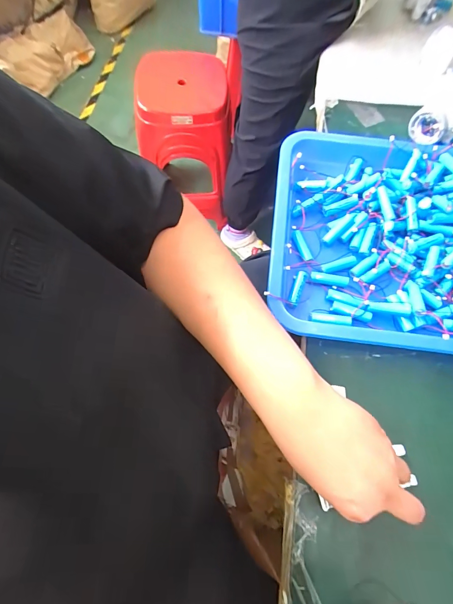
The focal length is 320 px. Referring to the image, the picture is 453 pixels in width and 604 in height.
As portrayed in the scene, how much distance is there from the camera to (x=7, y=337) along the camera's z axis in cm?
18.1

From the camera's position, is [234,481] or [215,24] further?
[215,24]

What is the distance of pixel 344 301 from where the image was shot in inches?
15.88

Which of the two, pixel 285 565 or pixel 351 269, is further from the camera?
pixel 351 269

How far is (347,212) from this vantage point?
43.7 centimetres

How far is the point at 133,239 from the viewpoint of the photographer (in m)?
0.288

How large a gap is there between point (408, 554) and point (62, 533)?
0.320 meters

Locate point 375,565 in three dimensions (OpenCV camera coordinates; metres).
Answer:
(0.147, 0.258, 0.318)

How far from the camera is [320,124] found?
533 millimetres

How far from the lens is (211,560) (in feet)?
1.391

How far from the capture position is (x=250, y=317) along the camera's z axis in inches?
11.36

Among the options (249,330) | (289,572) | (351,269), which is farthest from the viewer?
(351,269)

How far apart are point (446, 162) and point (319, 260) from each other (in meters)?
0.240

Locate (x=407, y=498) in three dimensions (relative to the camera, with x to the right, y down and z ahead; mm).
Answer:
(150, 162, 266)

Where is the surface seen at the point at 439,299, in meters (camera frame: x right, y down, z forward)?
(0.271, -0.004, 0.404)

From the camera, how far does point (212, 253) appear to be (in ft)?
1.022

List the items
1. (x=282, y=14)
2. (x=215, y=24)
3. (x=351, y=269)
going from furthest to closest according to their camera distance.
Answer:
(x=215, y=24) > (x=282, y=14) > (x=351, y=269)

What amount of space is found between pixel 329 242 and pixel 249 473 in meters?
0.560

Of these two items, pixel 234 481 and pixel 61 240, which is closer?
pixel 61 240

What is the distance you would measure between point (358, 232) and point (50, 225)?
0.378 m

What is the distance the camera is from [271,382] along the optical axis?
27.2 centimetres

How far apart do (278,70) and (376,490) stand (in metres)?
0.707

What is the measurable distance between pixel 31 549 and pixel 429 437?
0.390m
